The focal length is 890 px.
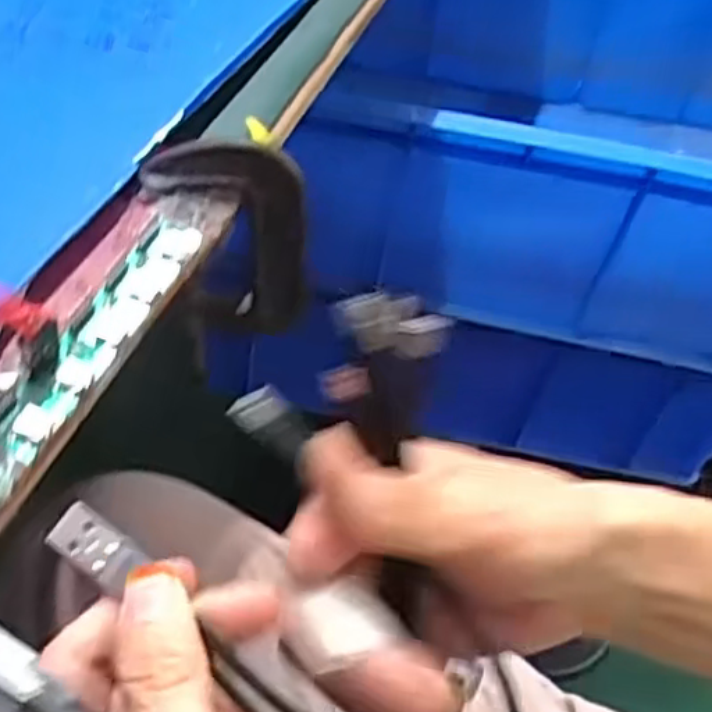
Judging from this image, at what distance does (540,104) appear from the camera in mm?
897

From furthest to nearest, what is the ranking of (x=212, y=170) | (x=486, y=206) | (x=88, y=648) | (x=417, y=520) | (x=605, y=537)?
(x=486, y=206)
(x=212, y=170)
(x=605, y=537)
(x=417, y=520)
(x=88, y=648)

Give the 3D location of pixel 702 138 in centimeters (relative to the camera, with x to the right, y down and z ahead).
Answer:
(32.4, -20.8, 90.1)

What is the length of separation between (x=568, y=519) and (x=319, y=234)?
0.435m

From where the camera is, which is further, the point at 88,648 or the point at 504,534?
the point at 504,534

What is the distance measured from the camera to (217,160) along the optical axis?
0.986ft

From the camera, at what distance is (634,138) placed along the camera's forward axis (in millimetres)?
914

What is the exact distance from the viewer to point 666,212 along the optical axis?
0.595 metres

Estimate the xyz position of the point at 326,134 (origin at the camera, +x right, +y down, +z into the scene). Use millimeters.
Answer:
(-22, -148, 594)

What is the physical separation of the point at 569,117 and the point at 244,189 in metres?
0.668

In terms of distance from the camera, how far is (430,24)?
818mm

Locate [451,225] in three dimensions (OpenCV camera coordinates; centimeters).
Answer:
(6.3, -9.0, 63.2)

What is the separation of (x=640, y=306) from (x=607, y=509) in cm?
41.6

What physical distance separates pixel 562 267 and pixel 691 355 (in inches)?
4.86

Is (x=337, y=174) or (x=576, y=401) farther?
(x=576, y=401)

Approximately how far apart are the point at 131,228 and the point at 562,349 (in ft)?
1.565

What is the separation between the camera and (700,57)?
2.840 ft

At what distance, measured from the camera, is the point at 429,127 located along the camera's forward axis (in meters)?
0.567

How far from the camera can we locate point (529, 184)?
596 mm

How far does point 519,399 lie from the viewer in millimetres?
767

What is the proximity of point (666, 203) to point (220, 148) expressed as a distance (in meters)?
0.377

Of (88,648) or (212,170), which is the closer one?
(88,648)

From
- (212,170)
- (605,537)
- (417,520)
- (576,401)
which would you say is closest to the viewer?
(417,520)
